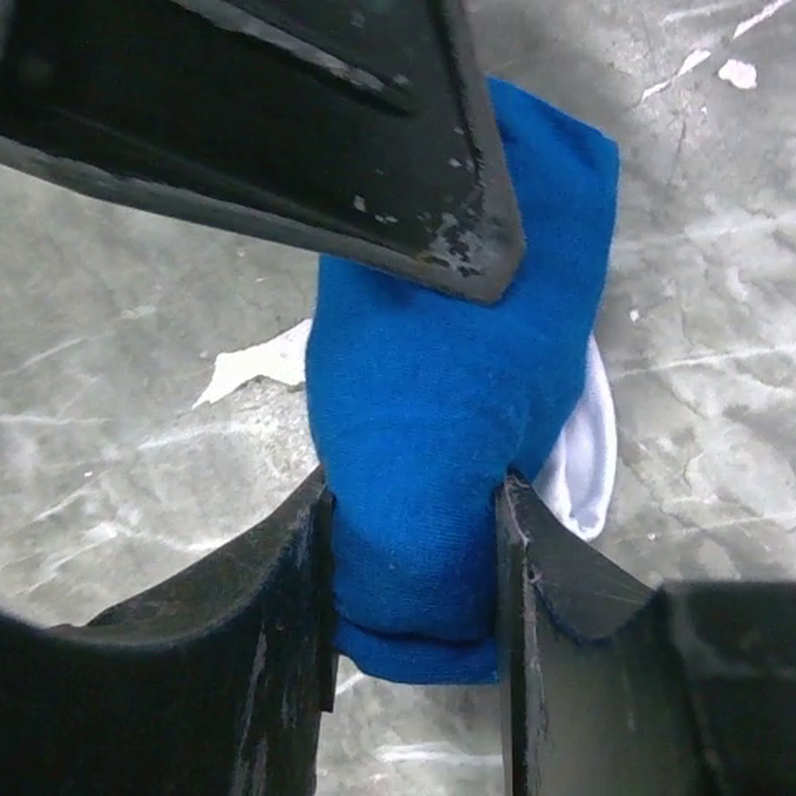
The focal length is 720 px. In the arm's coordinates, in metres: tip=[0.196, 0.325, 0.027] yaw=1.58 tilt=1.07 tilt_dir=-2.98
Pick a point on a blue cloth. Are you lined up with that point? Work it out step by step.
Blue cloth: pixel (445, 377)
Going straight down, the gripper lands at: (428, 484)
Error right in the picture: about 0.011 m
Error up in the picture: about 0.017 m
Picture right, in the arm's axes = (cos(yaw), sin(yaw)) = (cos(1.58), sin(1.58)) = (-0.009, 1.000)
Picture up, in the arm's axes = (-sin(yaw), cos(yaw)) = (-1.000, -0.009)
Move = error right * picture right + error up * picture up = 0.011 * (-0.009, 1.000) + 0.017 * (-1.000, -0.009) = (-0.017, 0.011) m
Target = tip + move = (0.196, 0.325) + (-0.017, 0.011) = (0.179, 0.336) m
Distance to move = sqrt((-0.017)^2 + 0.011^2) = 0.02025 m
Lined up (within 0.02 m)? 0.02025 >= 0.02, so no
